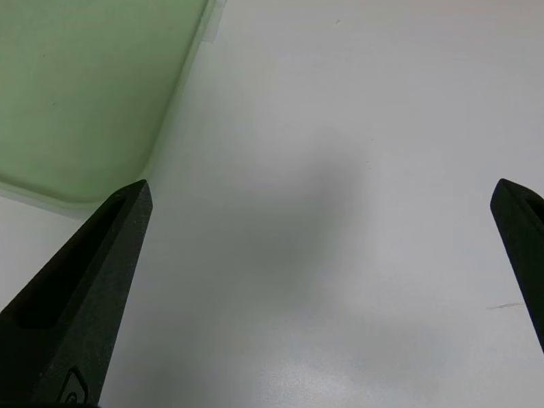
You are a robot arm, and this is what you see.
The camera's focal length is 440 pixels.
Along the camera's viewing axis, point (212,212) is 23 centimetres out.
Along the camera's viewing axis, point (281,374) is 22 centimetres out.
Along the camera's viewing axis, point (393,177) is 24 centimetres out.
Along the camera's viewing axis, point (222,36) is 25 centimetres out.
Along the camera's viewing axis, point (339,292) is 23 centimetres out.
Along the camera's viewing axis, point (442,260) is 23 centimetres out.
